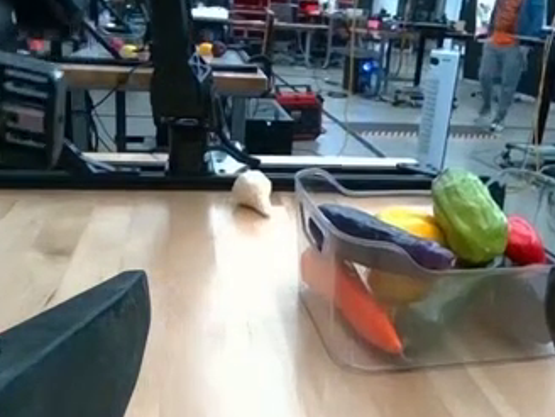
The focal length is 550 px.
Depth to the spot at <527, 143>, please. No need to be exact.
about 408 cm
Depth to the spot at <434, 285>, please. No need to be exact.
about 37 cm
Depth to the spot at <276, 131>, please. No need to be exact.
about 246 cm
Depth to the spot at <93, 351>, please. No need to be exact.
about 8 cm
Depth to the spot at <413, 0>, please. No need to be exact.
about 485 cm
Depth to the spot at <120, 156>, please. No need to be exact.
about 85 cm
